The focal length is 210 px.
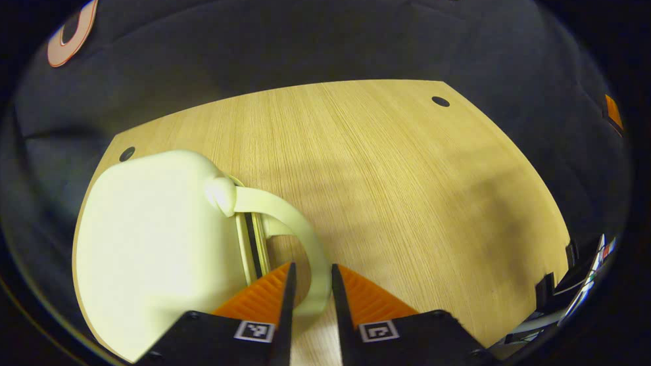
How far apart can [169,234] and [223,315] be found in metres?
0.08

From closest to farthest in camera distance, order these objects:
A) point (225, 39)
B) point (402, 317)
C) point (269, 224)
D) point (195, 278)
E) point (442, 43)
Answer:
point (402, 317), point (195, 278), point (269, 224), point (225, 39), point (442, 43)

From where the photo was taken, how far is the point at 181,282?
0.319 ft

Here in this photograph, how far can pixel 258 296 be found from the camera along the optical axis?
0.09 m

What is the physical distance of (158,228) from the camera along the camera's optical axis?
0.369 feet

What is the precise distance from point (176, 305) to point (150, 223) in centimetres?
7.1

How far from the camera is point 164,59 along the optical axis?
0.933 feet

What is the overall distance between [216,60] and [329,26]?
0.873 feet

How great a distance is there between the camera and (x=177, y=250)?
0.354ft

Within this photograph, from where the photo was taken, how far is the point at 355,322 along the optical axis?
7.1cm

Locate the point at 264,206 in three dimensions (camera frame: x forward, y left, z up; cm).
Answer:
(16.2, 4.8, -2.2)

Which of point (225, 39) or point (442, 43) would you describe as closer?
point (225, 39)

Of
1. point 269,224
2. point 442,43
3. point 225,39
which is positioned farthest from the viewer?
point 442,43

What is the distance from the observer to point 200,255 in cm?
11.2

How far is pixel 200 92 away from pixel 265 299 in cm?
54.5

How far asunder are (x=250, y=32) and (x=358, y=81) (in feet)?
1.04

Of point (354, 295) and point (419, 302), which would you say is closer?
point (354, 295)

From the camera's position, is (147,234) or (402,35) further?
(402,35)

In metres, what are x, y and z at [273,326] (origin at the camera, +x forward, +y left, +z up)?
(0.063, 0.019, -0.064)

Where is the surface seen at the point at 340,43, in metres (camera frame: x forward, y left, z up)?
(0.389, -0.041, 0.370)

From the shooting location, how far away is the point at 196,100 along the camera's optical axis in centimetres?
43.8

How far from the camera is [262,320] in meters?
0.07

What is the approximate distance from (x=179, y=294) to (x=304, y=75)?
531 mm
